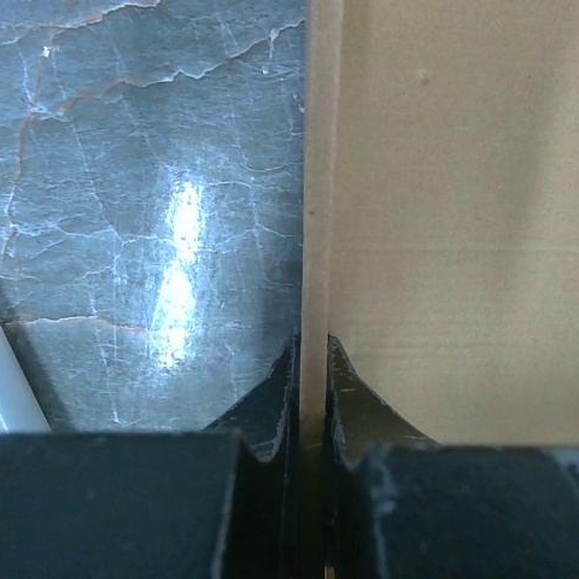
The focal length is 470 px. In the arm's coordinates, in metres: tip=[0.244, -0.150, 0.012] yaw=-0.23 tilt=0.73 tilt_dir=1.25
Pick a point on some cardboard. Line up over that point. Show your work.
Cardboard: at (503, 193)
Going straight down, the gripper lands at: (313, 349)
Error right in the image: about 0.057 m
Error up in the image: about 0.048 m
Image right, in the arm's axes = (cos(yaw), sin(yaw)) = (cos(-0.23), sin(-0.23)) = (0.974, -0.228)
Image up, in the arm's axes = (-sin(yaw), cos(yaw)) = (0.228, 0.974)
Move = error right * image right + error up * image up = 0.057 * (0.974, -0.228) + 0.048 * (0.228, 0.974) = (0.066, 0.034) m
Goal = tip + move = (0.244, -0.150) + (0.066, 0.034) = (0.310, -0.116) m
Distance to move = sqrt(0.066^2 + 0.034^2) = 0.074 m
Lined up before moving (within 0.02 m)? 0.074 >= 0.02, so no
